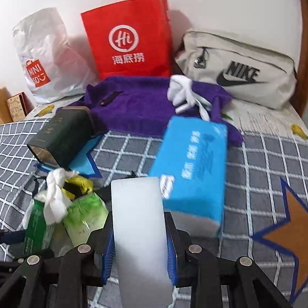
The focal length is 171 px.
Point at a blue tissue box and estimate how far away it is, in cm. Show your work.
Location: (191, 173)
Edges: (148, 172), (225, 178)
Apparent size = sqrt((225 - 148)^2 + (178 - 172)^2) = 77 px
Physical size ≈ 8.6 cm
Depth = focal length * physical size / apparent size = 171 * 8.6 / 77 = 19.1 cm
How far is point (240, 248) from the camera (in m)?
0.161
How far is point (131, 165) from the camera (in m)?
0.275
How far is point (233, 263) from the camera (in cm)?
6.9
